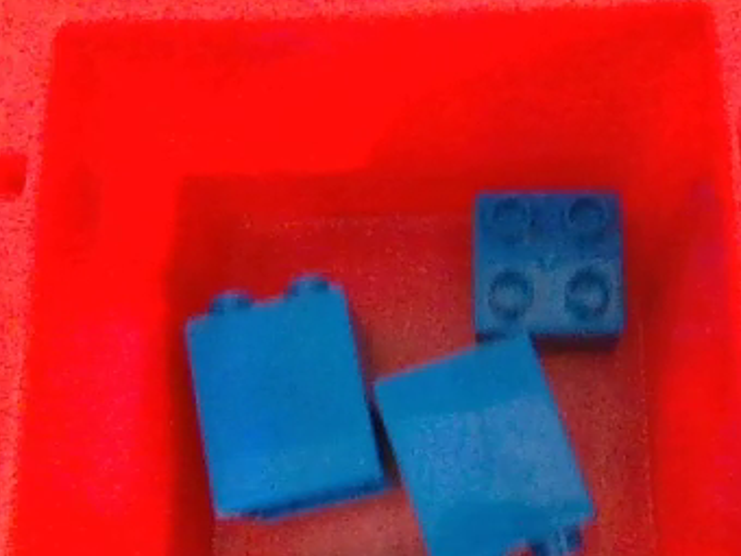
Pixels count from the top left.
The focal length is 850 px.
Which way could the blue lego at x=277, y=373 slide in the image and risk hitting the studded blue brick at x=491, y=472, right or left?
A: left B: right
B
In which direction, leftward or rightward from the camera, would a sideways sweep of the blue lego at x=277, y=373 bring it into contact with the studded blue brick at x=491, y=472?
A: rightward B: leftward
A
Suppose the image is mirrored top-to-bottom; is the blue lego at x=277, y=373 then positioned lower in it than the studded blue brick at x=491, y=472?
A: yes B: no
A
If y counts upward from the bottom of the image, does max(y of the studded blue brick at x=491, y=472, y of the blue lego at x=277, y=373) equal the y of the studded blue brick at x=491, y=472?
A: no B: yes
A
